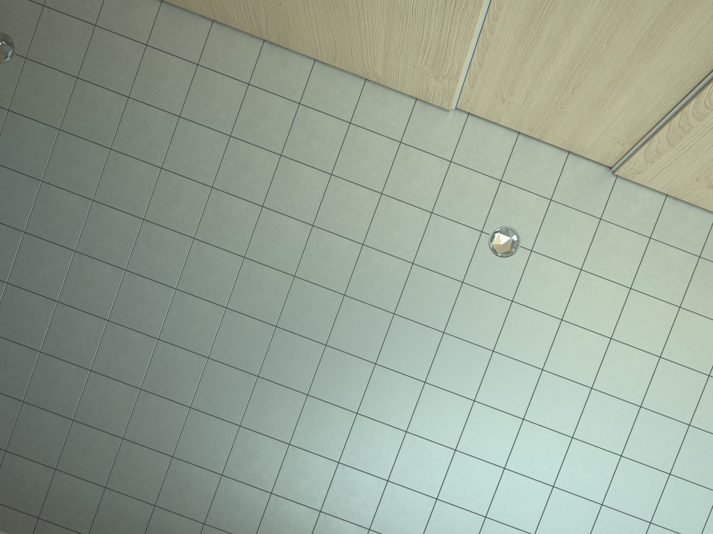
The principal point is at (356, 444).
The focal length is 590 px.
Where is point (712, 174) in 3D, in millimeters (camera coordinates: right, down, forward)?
(1930, -1459, 3205)

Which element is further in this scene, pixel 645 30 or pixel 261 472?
pixel 261 472

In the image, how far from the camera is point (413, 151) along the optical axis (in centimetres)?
355

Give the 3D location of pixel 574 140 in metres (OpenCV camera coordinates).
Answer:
(1.26, -1.75, 3.41)

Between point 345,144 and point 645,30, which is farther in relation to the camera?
point 345,144

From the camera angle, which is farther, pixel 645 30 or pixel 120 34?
pixel 120 34

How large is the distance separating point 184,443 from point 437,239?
1.98 m

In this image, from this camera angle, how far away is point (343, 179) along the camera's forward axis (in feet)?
11.7

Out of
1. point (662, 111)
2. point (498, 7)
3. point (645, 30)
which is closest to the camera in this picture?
point (645, 30)

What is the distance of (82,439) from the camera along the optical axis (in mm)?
3624

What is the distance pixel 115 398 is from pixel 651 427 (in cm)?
328

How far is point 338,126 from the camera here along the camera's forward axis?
3542 mm

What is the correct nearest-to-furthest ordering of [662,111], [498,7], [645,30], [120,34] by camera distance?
[645,30] < [498,7] < [662,111] < [120,34]

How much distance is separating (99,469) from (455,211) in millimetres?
2680

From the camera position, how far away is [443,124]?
3544 millimetres

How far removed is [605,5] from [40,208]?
10.3 feet

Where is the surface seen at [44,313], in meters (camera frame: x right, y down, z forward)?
(-1.89, -0.79, 3.59)

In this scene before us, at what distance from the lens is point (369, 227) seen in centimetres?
357

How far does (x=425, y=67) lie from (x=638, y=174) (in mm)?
1382

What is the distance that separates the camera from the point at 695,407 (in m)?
3.63

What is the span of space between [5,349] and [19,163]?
1114mm

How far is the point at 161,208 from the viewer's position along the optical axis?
3.56 metres

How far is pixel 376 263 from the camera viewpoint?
3.58 m
